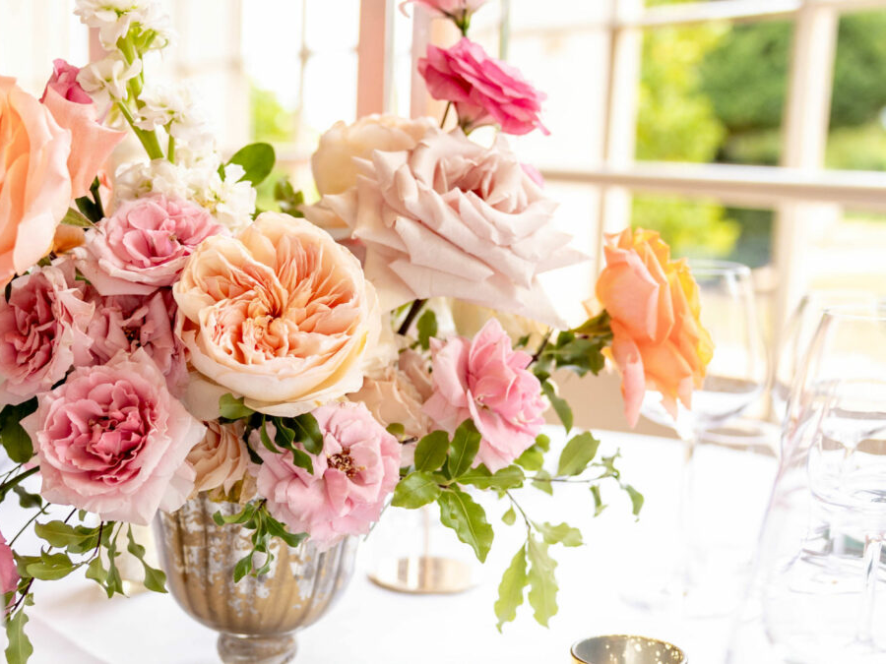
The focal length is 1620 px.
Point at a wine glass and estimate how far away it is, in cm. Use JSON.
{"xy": [695, 429], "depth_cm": 113.0}
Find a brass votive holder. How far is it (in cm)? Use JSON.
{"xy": [625, 650], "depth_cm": 87.2}
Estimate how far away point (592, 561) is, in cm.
112.3
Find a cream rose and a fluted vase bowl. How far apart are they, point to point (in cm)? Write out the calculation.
Cream rose: at (455, 226), depth ≈ 84.6 cm
Fluted vase bowl: at (251, 598), depth ≈ 88.8 cm
Difference across the image ≈ 22.8 cm
Depth difference = 88.8 - 84.6 = 4.2 cm
Total distance = √(difference across the image² + depth difference²) = √(22.8² + 4.2²) = 23.2 cm
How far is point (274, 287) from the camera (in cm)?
80.4
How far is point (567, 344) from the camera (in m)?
0.930
